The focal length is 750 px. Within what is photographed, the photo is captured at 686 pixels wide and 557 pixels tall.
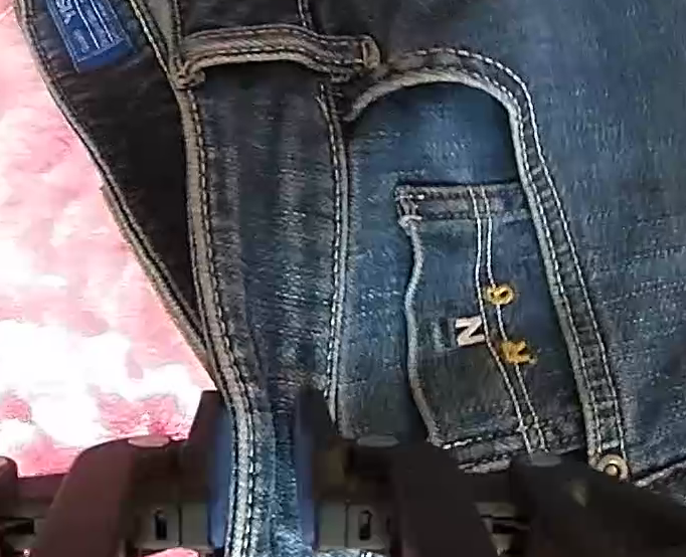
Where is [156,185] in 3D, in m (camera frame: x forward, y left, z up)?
(0.195, 0.050, 0.025)

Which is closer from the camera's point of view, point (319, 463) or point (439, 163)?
point (319, 463)

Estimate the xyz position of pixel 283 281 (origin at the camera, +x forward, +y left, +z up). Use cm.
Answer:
(17.6, 1.4, -0.1)

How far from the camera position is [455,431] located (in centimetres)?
18.4

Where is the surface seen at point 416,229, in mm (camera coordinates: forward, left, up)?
(188, -19, 12)

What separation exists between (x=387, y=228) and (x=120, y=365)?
0.088 m

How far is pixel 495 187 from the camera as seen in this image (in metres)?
0.189

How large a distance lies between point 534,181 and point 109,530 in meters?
0.146

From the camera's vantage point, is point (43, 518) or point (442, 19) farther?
point (442, 19)

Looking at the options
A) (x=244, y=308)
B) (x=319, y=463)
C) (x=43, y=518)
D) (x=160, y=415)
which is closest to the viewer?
(x=43, y=518)

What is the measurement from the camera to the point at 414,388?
0.184m

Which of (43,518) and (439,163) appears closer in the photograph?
(43,518)

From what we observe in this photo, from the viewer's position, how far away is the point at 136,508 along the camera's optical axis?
0.294ft

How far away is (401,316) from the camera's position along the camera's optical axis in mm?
186

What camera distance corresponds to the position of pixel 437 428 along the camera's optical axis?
0.183 m

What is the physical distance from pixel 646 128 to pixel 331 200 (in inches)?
3.59

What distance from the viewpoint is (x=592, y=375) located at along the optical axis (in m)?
0.185

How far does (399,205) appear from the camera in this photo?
18.8 centimetres

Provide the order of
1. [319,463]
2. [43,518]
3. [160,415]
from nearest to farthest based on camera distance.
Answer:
[43,518], [319,463], [160,415]

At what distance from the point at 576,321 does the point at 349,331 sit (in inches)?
2.37

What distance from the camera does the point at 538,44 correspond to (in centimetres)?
19.2

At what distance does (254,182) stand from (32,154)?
85 mm
